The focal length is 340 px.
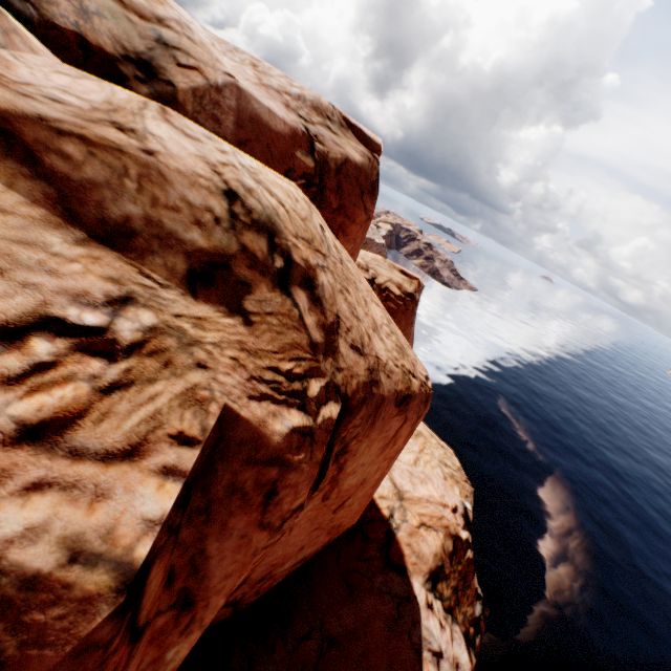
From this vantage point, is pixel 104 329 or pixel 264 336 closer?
pixel 104 329

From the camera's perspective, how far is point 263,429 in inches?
179

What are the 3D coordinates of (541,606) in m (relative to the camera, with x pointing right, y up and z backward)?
(19.84, -26.10, -32.31)

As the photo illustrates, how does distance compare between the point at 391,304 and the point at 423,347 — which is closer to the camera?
the point at 391,304

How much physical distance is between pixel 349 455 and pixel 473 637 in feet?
43.5

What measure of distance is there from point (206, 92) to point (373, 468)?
37.6ft

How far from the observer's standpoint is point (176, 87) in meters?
7.53

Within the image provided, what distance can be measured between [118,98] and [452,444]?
166 ft

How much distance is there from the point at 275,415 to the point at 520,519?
4782cm

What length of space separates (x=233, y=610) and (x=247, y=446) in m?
8.99

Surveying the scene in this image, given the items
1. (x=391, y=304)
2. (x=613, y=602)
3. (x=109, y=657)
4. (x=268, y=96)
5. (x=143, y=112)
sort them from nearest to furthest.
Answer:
1. (x=109, y=657)
2. (x=143, y=112)
3. (x=268, y=96)
4. (x=391, y=304)
5. (x=613, y=602)

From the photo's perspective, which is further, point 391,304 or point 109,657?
point 391,304

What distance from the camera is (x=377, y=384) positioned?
27.5 ft

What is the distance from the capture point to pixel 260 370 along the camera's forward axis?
5.05 meters

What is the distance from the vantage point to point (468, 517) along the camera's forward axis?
54.9ft

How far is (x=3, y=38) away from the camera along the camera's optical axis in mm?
4383

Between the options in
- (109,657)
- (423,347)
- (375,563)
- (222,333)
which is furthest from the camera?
(423,347)

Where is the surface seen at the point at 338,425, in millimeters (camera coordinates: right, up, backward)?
(54, -1857, -6949)

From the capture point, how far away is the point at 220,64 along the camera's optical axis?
8914mm

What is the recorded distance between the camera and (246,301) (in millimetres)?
5293

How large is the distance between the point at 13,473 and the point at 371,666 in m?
14.1

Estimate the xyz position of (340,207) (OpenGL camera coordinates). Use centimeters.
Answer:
(18, 495, -1294)

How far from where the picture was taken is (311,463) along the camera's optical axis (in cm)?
524
